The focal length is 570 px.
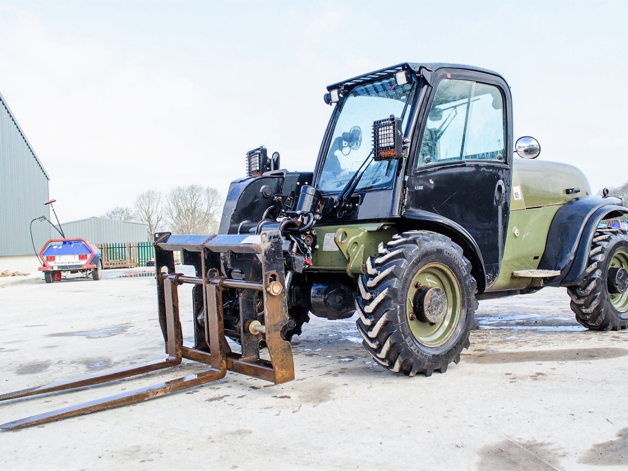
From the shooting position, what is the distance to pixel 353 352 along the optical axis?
572 cm

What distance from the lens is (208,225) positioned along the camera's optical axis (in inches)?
1911

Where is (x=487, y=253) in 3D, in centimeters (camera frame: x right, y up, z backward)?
(169, -17, -555)

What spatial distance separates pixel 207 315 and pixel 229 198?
59.2 inches

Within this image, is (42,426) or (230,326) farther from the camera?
(230,326)

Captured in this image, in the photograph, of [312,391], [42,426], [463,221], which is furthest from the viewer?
[463,221]

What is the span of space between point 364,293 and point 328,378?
2.62 feet

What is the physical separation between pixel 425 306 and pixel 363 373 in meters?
0.78

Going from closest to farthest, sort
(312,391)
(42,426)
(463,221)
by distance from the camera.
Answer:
1. (42,426)
2. (312,391)
3. (463,221)

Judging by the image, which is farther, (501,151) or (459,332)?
(501,151)

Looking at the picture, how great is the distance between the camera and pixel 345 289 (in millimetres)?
5309

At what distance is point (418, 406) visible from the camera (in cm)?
381

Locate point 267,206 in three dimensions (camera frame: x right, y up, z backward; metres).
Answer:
(-0.48, 0.30, -5.90)

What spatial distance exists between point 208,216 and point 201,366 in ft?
146

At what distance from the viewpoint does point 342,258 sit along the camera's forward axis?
5.03 metres

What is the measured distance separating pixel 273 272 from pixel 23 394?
2.06 meters

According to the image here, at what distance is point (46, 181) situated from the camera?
34103mm

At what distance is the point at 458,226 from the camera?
16.6 feet

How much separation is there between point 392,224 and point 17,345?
16.1ft

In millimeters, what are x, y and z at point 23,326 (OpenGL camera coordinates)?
(-4331, -1362, -8602)

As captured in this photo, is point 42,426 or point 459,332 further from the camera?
point 459,332

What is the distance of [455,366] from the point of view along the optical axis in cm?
496

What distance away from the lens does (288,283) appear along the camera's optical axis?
5094mm
